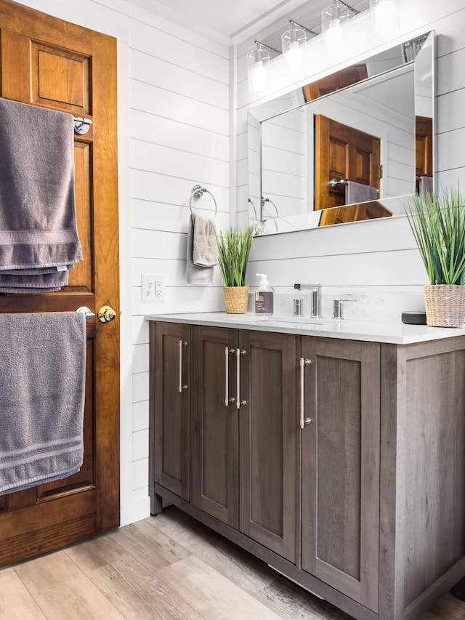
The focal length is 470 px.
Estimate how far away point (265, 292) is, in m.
2.117
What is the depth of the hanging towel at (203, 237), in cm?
217.8
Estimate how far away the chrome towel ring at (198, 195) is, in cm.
227.3
